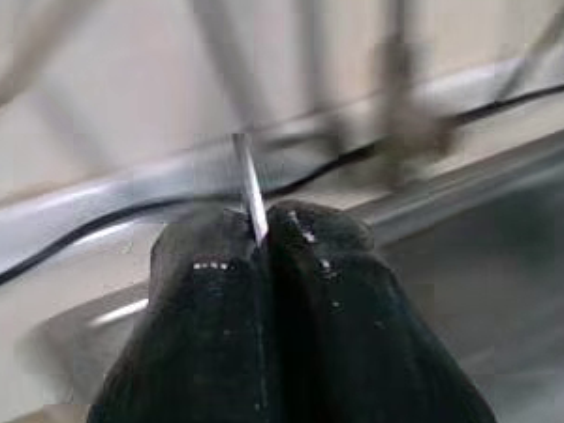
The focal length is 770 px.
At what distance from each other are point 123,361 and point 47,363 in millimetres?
288

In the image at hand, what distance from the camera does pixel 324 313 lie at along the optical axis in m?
0.071

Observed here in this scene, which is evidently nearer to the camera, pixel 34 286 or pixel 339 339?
pixel 339 339

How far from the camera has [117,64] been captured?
0.424m

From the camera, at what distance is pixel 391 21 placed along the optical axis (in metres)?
0.460

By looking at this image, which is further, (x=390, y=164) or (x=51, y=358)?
(x=390, y=164)

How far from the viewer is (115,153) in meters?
0.443

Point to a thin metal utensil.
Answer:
[250,192]

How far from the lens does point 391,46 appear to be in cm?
46.7

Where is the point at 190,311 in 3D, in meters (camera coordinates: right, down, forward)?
(-0.008, 0.009, 0.070)

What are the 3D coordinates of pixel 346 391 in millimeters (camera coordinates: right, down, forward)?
(5, 15, 64)

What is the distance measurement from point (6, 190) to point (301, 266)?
0.366 meters

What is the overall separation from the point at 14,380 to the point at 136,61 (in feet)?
0.639

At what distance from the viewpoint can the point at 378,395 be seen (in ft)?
0.209

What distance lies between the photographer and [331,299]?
2.84 inches

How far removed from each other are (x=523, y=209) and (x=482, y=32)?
0.534 ft

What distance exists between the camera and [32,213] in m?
0.414

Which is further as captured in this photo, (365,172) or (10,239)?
(365,172)
